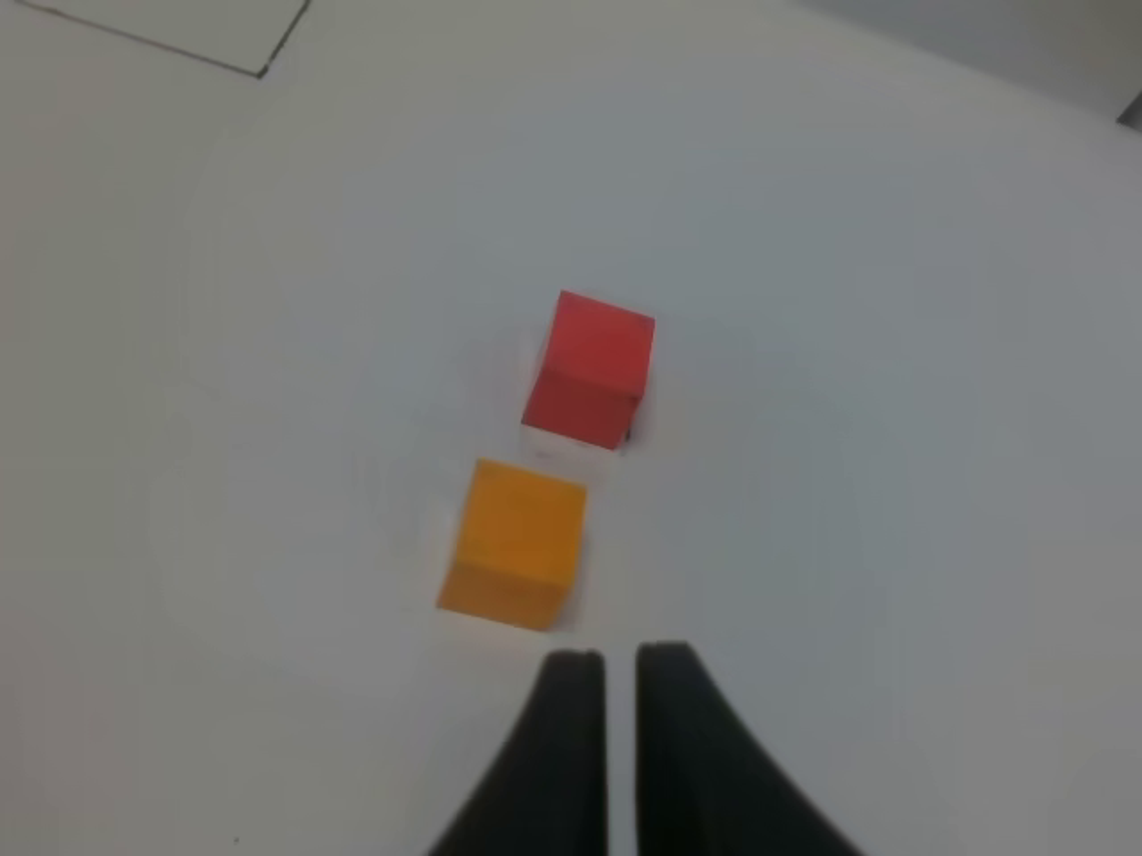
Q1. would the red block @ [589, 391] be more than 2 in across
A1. no

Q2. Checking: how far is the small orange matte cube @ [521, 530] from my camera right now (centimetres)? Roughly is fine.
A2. ~36 cm

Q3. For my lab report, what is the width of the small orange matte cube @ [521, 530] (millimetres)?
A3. ~39 mm

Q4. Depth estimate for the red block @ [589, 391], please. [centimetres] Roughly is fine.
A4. ~40 cm

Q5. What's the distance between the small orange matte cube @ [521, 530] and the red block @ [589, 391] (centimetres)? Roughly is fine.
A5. ~7 cm

